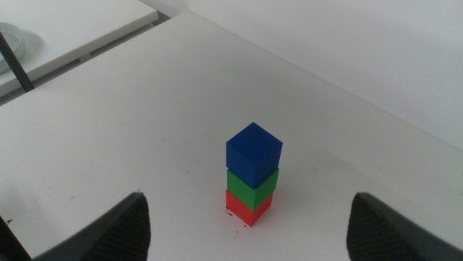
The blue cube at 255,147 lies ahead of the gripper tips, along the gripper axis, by 249 mm.
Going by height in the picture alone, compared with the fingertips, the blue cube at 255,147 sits higher.
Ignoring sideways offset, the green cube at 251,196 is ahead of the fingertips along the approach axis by 264 mm.
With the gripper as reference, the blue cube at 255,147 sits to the right.
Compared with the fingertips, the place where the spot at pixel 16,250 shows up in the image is lower.
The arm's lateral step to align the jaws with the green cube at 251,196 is 17 mm to the right.
